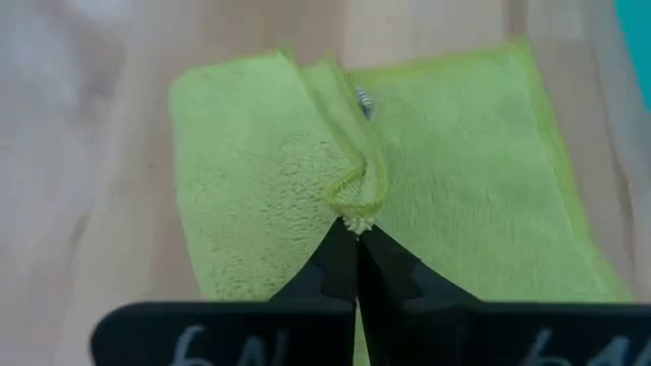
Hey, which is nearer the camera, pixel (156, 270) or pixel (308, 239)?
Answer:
It looks like pixel (308, 239) is nearer.
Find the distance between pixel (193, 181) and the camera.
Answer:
15.9 centimeters, roughly.
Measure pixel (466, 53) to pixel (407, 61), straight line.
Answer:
Roughly 3.2 centimeters in a straight line.
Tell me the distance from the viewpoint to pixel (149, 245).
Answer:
About 17.2 centimeters from the camera.
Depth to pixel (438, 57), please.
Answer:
Roughly 17.8 centimeters.
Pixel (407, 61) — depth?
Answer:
Its depth is about 18.0 centimeters.
